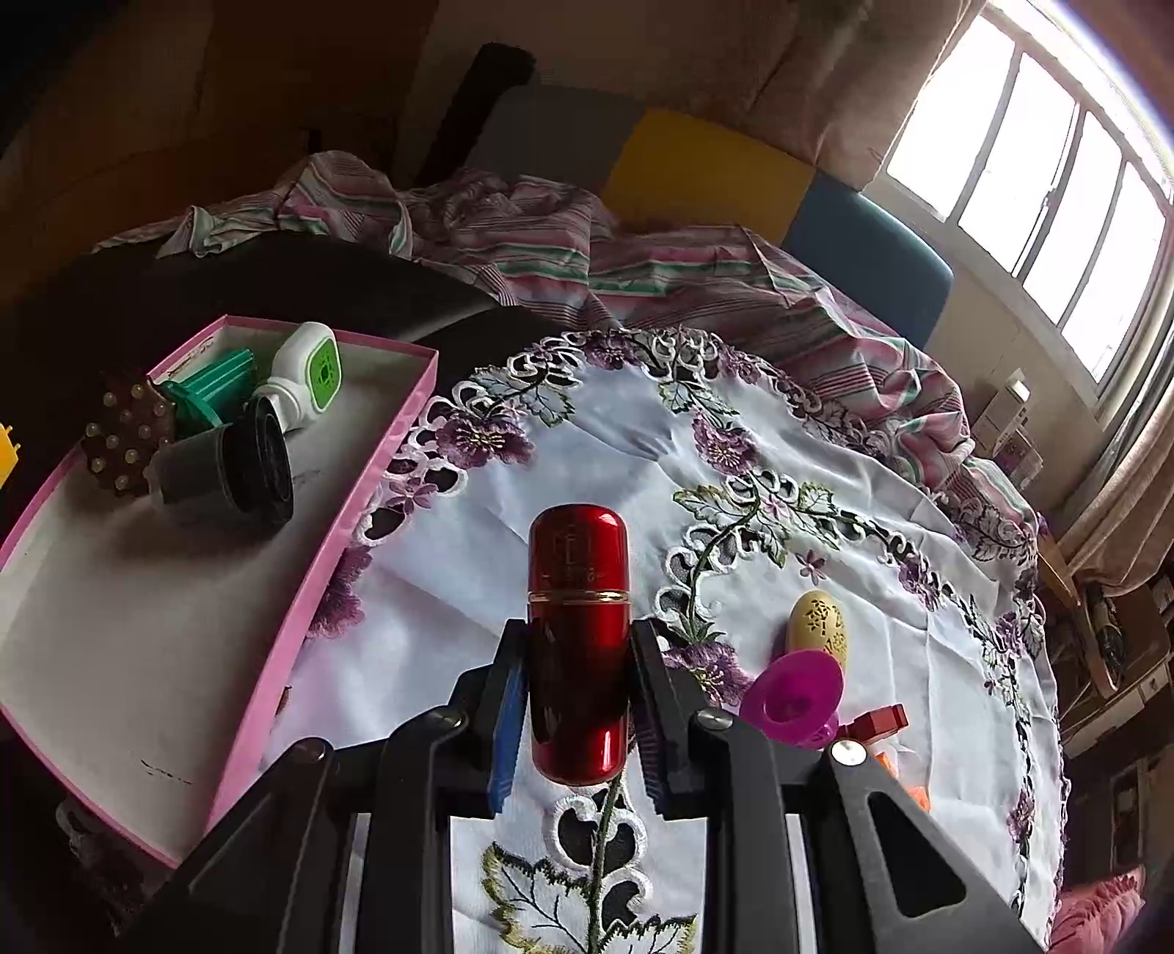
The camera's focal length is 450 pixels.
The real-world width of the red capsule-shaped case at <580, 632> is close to 25 mm.
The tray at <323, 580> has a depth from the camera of 158 mm.
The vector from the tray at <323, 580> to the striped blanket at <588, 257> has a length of 591 mm.
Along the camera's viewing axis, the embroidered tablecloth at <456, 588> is 196 mm out.
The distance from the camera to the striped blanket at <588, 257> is 581 mm.
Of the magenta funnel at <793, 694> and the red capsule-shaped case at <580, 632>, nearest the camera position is the red capsule-shaped case.
